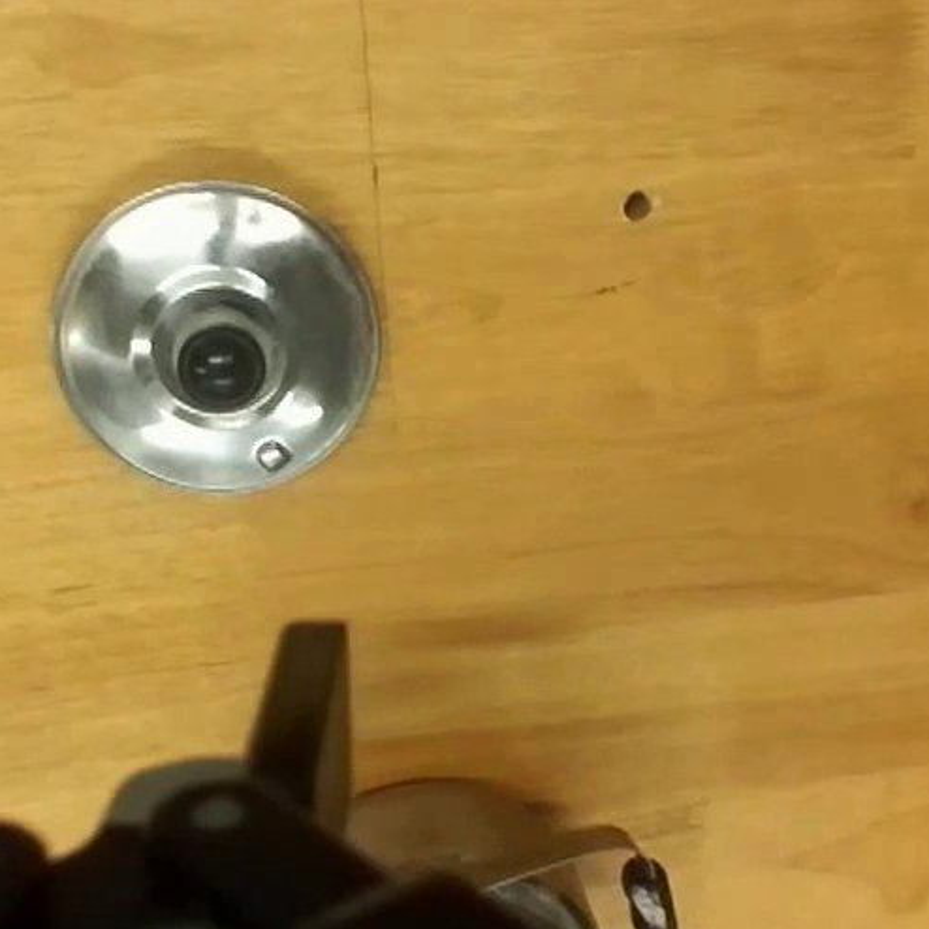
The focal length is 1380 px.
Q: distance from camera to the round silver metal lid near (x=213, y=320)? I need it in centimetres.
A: 38.5 cm
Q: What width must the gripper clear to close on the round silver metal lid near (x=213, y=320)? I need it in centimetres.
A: 9.2 cm
